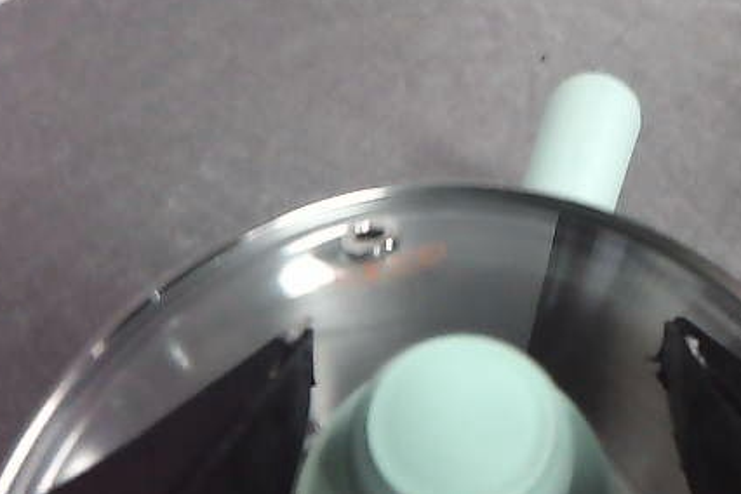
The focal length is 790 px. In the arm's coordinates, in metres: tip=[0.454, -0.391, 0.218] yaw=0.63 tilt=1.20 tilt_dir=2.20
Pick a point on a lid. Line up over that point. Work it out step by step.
Lid: at (383, 270)
Spot straight below the gripper: (494, 347)
Error right in the image ≈ -0.027 m
Error up in the image ≈ 0.053 m
Image right, in the arm's axes = (cos(yaw), sin(yaw)) = (cos(0.63), sin(0.63)) = (0.808, 0.589)
Image up, in the arm's axes = (-sin(yaw), cos(yaw)) = (-0.589, 0.808)
Move = error right × image right + error up × image up = -0.027 × (0.808, 0.589) + 0.053 × (-0.589, 0.808) = (-0.053, 0.027) m
Goal = tip + move = (0.454, -0.391) + (-0.053, 0.027) = (0.401, -0.364) m
Length of the move = √((-0.053)² + 0.027²) = 0.059 m
Lined up before moving (within 0.02 m)? 0.059 ≥ 0.02, so no
